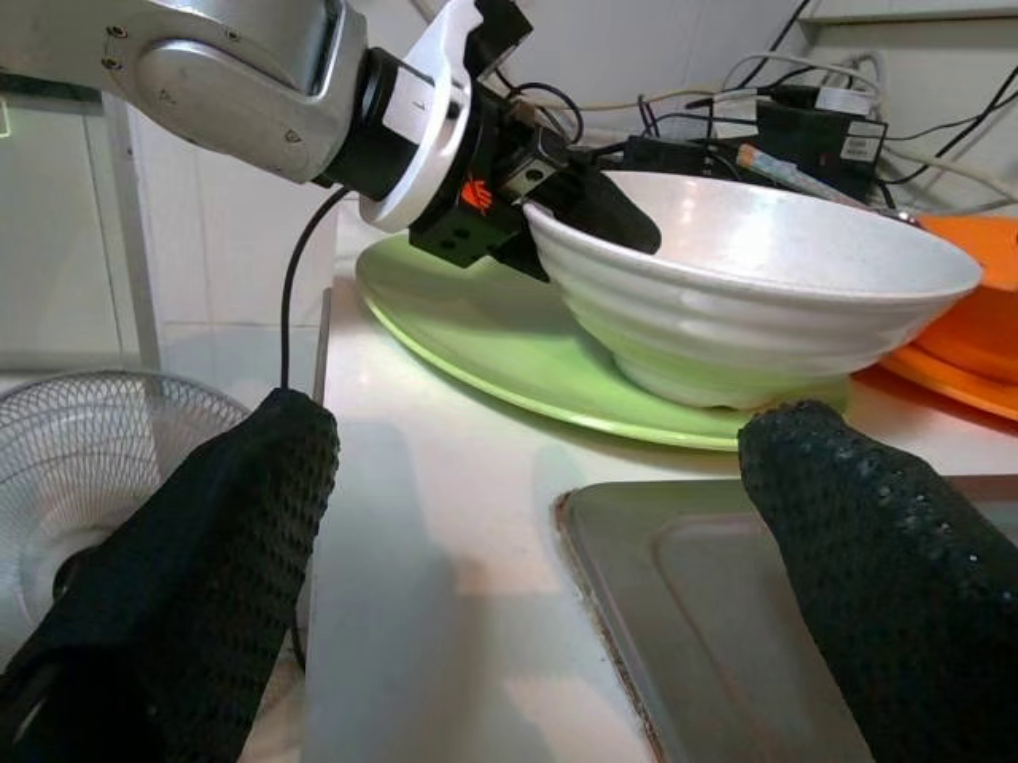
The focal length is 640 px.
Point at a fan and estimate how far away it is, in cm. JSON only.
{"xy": [93, 437], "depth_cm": 73.5}
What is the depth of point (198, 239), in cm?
78.8
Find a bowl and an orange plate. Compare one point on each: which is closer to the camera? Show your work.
Bowl: at (772, 293), depth ~ 16.9 cm
Orange plate: at (913, 364), depth ~ 30.0 cm
Comparison: 16.9 < 30.0
Closer: bowl
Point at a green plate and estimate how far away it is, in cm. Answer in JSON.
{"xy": [489, 325], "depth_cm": 28.6}
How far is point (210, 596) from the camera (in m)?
0.06
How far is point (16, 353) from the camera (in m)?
0.90
